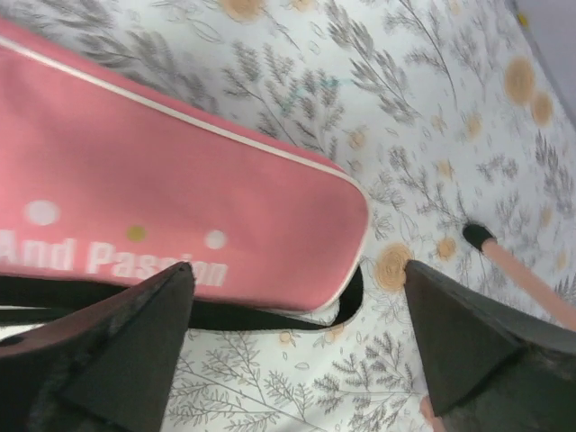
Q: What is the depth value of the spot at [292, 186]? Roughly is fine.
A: Around 222mm.
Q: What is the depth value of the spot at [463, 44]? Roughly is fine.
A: Around 308mm.
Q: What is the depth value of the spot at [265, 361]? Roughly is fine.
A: Around 275mm.
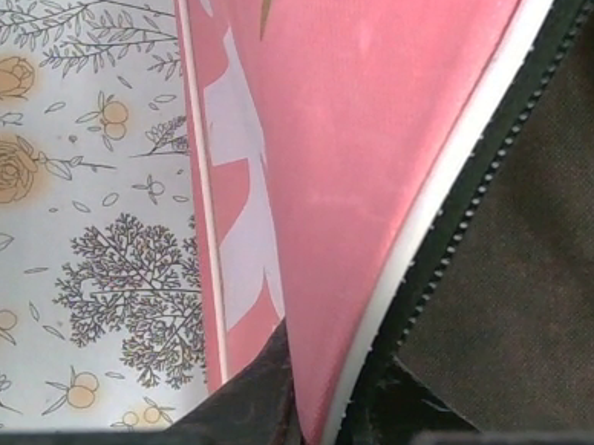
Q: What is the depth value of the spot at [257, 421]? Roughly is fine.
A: Around 84mm.
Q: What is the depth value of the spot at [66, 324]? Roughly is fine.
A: Around 281mm.
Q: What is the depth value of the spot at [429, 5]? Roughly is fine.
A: Around 81mm.
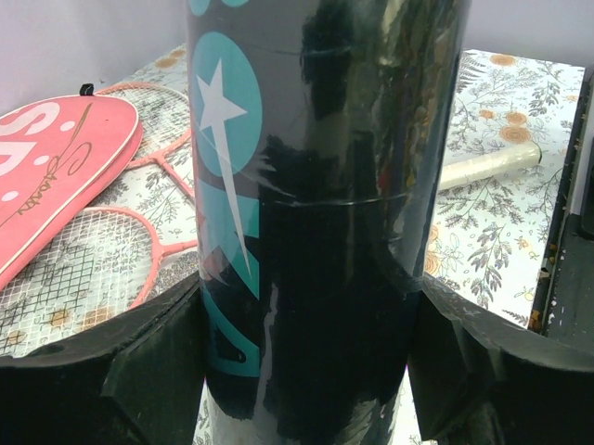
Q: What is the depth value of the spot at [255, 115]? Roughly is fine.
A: Around 79mm.
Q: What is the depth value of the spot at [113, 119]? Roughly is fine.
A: Around 560mm.
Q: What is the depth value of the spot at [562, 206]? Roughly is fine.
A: Around 419mm.
